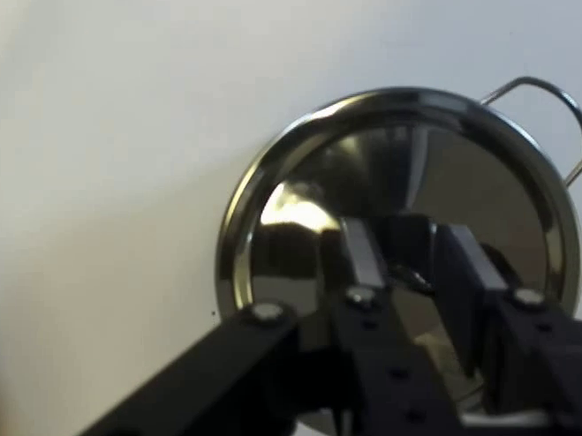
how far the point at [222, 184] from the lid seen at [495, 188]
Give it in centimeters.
Just about 9.8 cm.
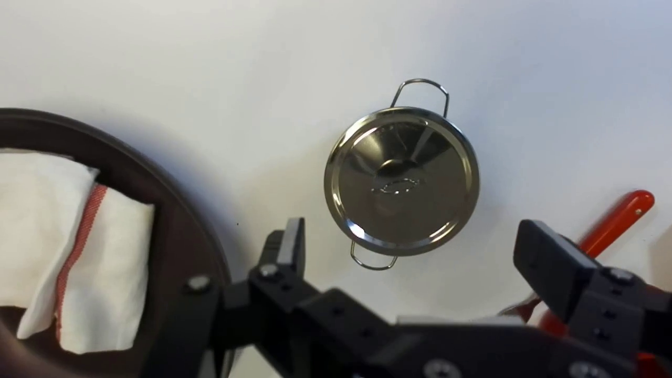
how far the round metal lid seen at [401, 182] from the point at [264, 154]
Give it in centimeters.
Just about 12.6 cm.
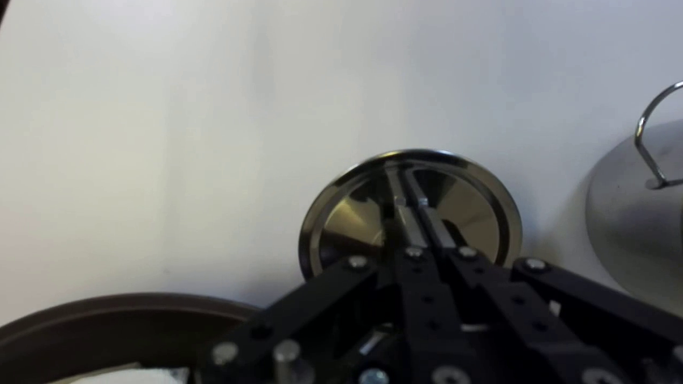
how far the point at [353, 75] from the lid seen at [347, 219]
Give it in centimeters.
Just about 7.8 cm.
